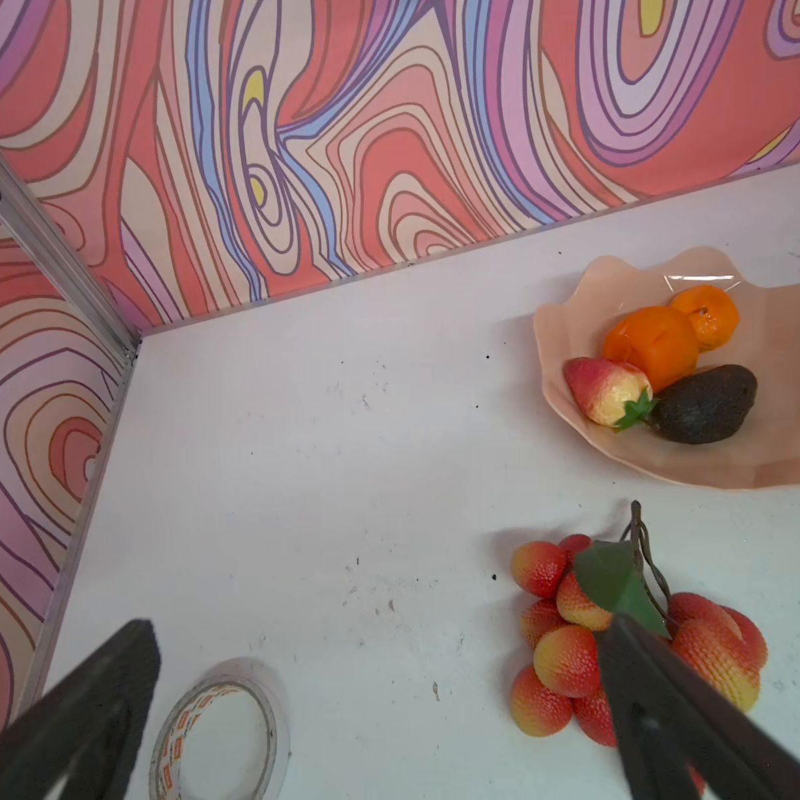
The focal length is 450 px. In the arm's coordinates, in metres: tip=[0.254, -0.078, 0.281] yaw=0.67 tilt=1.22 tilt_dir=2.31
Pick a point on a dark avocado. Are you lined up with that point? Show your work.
Dark avocado: at (703, 407)
Spot straight below the gripper: (440, 776)
Error right in the image ~ 0.234 m
Error up in the image ~ 0.204 m
Image right, in the arm's axes = (cos(yaw), sin(yaw)) = (cos(0.67), sin(0.67)) = (0.784, 0.621)
Image up, in the arm's axes = (-sin(yaw), cos(yaw)) = (-0.621, 0.784)
Move = error right * image right + error up * image up = 0.234 * (0.784, 0.621) + 0.204 * (-0.621, 0.784) = (0.057, 0.305) m
New position = tip + move = (0.254, -0.078) + (0.057, 0.305) = (0.311, 0.227) m
Distance to move = sqrt(0.057**2 + 0.305**2) = 0.310 m
Lined up (within 0.02 m)? 0.310 >= 0.02, so no
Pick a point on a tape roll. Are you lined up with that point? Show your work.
Tape roll: at (231, 681)
Spot straight below the gripper: (440, 776)
Error right in the image ~ -0.146 m
Error up in the image ~ 0.053 m
Image right, in the arm's axes = (cos(yaw), sin(yaw)) = (cos(0.67), sin(0.67)) = (0.784, 0.621)
Image up, in the arm's axes = (-sin(yaw), cos(yaw)) = (-0.621, 0.784)
Move = error right * image right + error up * image up = -0.146 * (0.784, 0.621) + 0.053 * (-0.621, 0.784) = (-0.147, -0.049) m
New position = tip + move = (0.254, -0.078) + (-0.147, -0.049) = (0.107, -0.127) m
Distance to move = sqrt((-0.147)**2 + (-0.049)**2) = 0.155 m
Lined up (within 0.02 m)? 0.155 >= 0.02, so no
